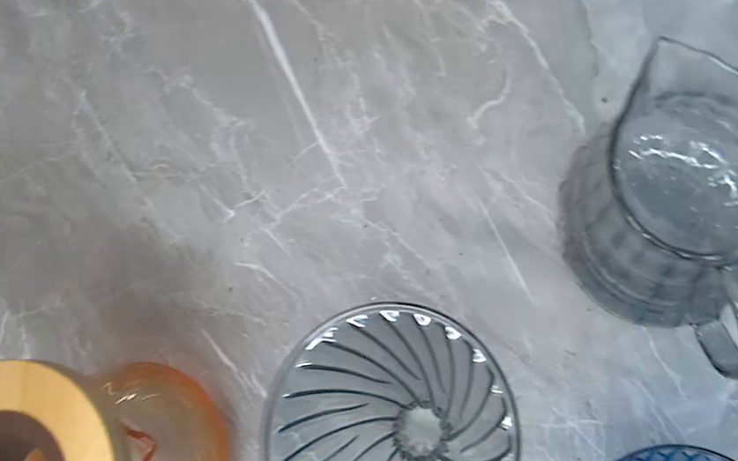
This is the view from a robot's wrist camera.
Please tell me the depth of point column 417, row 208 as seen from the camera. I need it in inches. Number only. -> 13.7
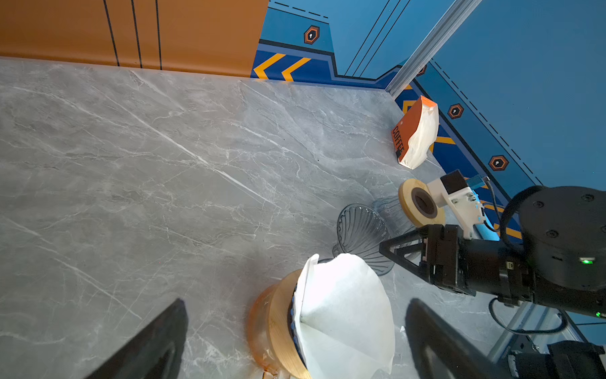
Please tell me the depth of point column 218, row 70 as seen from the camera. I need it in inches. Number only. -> 21.0
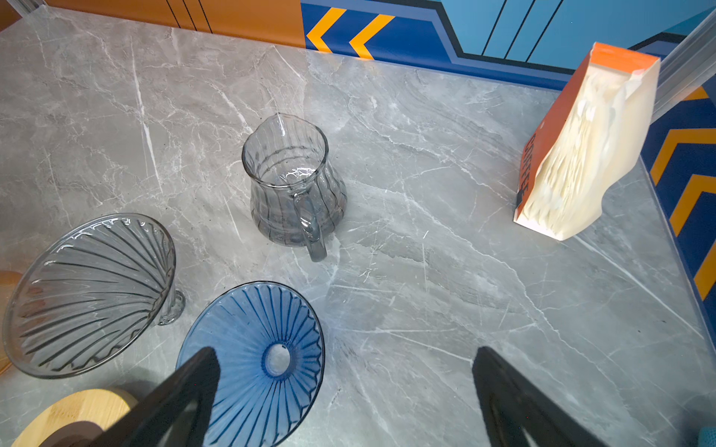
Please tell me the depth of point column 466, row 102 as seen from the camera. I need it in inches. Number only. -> 15.7
